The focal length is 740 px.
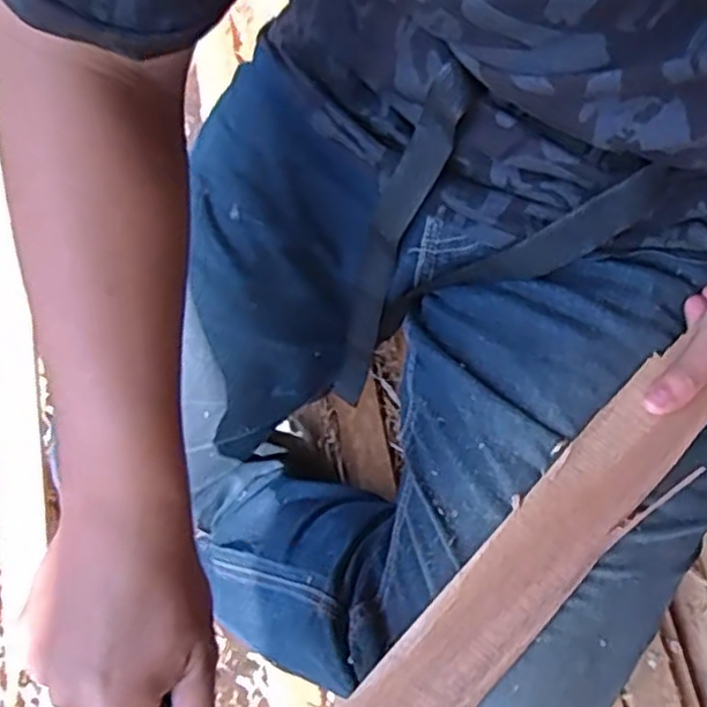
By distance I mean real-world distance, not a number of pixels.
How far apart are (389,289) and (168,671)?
251 mm

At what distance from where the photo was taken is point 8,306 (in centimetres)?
109.8

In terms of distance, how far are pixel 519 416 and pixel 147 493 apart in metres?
0.19

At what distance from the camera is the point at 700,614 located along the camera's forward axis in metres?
0.48

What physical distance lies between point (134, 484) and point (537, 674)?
0.21 meters

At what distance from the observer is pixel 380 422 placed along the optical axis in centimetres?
67.6

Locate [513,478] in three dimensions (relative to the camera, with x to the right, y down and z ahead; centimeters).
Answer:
(8.6, 6.7, 38.6)

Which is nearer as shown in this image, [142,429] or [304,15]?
[142,429]

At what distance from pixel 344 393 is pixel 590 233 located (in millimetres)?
230

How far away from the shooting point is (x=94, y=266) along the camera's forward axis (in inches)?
12.85

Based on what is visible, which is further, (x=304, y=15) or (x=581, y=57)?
(x=304, y=15)

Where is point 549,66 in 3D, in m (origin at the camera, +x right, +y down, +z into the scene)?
(0.084, -0.121, 0.320)

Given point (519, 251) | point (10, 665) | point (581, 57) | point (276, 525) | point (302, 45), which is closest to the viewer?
point (581, 57)

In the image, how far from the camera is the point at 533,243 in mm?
393

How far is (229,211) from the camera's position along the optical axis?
19.50 inches

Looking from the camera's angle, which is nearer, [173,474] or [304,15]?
[173,474]

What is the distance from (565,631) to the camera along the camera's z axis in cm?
34.9

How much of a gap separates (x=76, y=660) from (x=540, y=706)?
0.698 feet

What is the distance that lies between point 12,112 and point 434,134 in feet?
0.64

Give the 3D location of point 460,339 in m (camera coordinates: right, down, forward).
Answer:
(0.065, -0.008, 0.442)

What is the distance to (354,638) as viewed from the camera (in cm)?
41.2

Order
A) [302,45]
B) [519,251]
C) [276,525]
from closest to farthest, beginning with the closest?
[519,251] → [302,45] → [276,525]

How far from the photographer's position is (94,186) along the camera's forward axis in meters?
0.33
